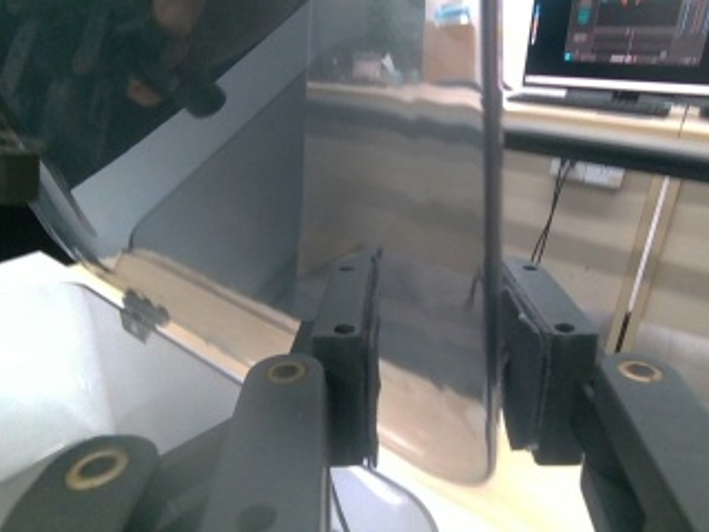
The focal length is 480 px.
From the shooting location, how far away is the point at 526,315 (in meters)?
0.08

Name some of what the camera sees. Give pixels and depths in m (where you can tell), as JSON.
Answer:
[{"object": "box", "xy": [25, 366], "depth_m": 0.248}, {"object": "lid", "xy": [402, 142]}]

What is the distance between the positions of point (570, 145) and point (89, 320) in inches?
31.77

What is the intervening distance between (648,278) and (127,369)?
4.101 feet

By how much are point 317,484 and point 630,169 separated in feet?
2.91

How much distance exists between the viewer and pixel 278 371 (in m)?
0.07

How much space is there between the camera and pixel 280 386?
0.07 m

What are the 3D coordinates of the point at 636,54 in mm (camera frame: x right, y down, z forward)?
(794, -596, 1283)

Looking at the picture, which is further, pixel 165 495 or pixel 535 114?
pixel 535 114

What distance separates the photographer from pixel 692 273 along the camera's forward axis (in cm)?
109.3

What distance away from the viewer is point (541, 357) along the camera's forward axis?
0.237 feet

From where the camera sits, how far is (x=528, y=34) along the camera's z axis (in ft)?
4.74

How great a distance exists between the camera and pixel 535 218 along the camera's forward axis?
1.25 meters

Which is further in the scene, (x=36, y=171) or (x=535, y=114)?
(x=535, y=114)

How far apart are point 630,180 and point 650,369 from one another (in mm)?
1217

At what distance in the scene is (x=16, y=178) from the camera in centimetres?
21.3

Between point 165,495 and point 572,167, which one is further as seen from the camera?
point 572,167

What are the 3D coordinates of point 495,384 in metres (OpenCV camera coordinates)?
(0.027, 0.022, 0.089)
